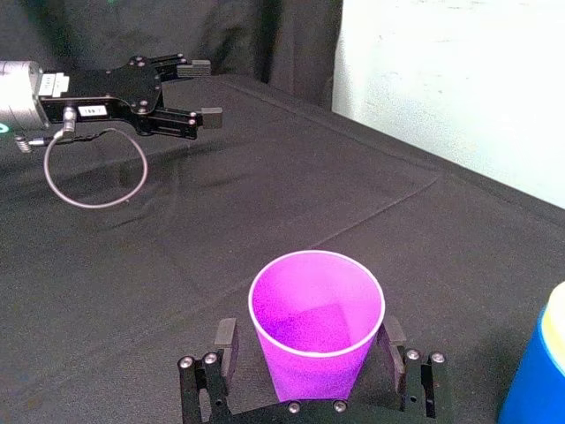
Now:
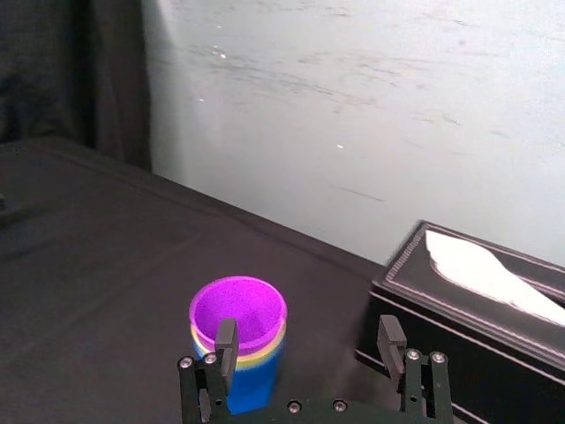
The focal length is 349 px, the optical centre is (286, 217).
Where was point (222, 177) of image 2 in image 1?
[397, 133]
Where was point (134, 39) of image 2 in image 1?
out of view
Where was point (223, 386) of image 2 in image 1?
on the gripper
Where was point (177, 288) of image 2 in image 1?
[399, 249]
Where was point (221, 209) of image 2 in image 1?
[433, 161]
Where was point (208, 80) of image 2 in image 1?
[405, 12]
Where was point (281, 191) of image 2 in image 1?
[477, 153]
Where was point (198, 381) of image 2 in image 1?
on the gripper
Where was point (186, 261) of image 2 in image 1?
[404, 217]
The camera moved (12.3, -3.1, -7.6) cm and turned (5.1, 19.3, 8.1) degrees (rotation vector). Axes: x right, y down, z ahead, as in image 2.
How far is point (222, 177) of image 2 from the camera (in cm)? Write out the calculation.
In image 1: (397, 133)
Lens distortion: small
Corrected for the turn = (397, 133) rotated by (-5.1, -19.3, -8.1) degrees = (265, 162)
Parallax in x = 265 - 222 = 43 px
Pixels from centre = 265 - 286 = -21 px
Depth = (focal length * move right - pixels from centre * move ahead) / parallax = (349 * 12.3 - (-21) * (-7.6)) / 43 = (4292.7 - 159.6) / 43 = 4133.1 / 43 = 96.1 cm
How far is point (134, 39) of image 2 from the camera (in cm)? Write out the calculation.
In image 1: out of view, so can't triangulate
Depth by eye ≈ 75.6 cm
